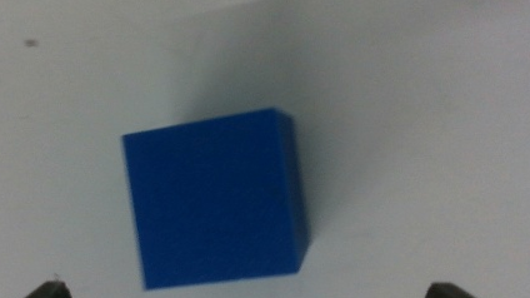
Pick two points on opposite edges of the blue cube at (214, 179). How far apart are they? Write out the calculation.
Actual size ≈ 5.1 cm
Endpoints: (206, 120), (229, 280)
Apparent size = √((229 - 206)² + (280 - 120)²) = 162 px
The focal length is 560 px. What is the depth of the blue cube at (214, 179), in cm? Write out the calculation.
Depth = focal length · actual size / apparent size = 560 · 5.1 / 162 = 17.6 cm
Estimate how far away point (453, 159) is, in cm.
21.2
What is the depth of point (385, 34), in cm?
21.4
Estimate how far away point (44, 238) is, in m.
0.254
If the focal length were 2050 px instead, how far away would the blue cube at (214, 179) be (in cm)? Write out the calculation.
Depth = focal length · actual size / apparent size = 2050 · 5.1 / 162 = 64.5 cm
